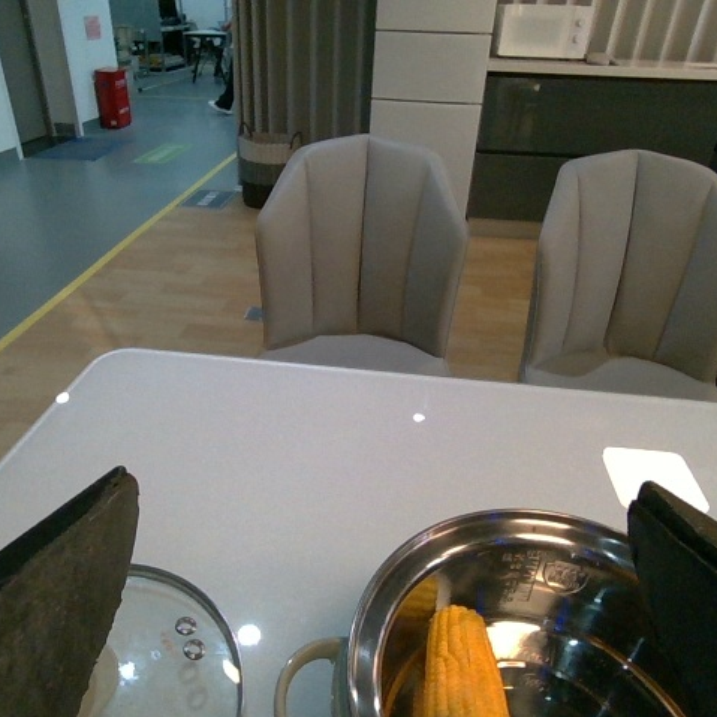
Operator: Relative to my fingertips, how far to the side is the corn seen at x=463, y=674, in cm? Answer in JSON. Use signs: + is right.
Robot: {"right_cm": 7.0}
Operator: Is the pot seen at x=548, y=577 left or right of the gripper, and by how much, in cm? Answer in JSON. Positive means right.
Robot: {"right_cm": 13.7}
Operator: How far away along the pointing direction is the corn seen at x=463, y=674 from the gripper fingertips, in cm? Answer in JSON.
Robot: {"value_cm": 13.1}
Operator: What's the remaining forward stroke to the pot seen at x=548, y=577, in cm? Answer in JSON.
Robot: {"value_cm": 19.1}
